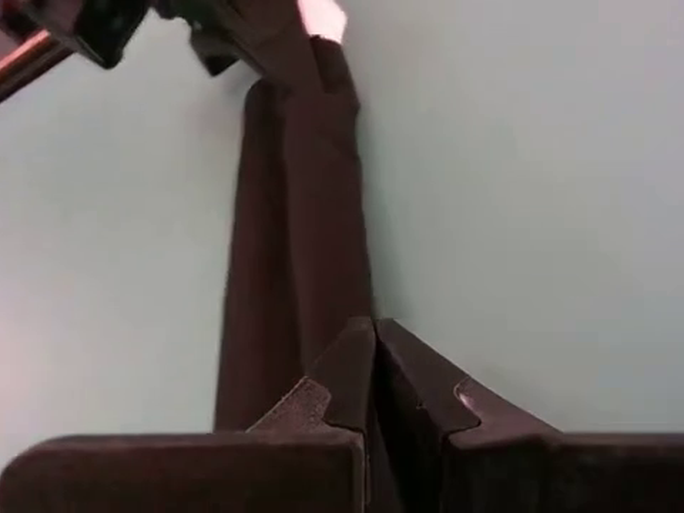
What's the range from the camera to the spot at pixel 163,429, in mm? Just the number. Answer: 186
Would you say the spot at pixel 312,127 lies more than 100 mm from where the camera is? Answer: Yep
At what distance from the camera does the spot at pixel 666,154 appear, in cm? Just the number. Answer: 15.8
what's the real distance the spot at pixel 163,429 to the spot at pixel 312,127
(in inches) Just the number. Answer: 5.6
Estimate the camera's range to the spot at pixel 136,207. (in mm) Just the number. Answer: 281
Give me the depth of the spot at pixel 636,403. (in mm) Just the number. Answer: 125
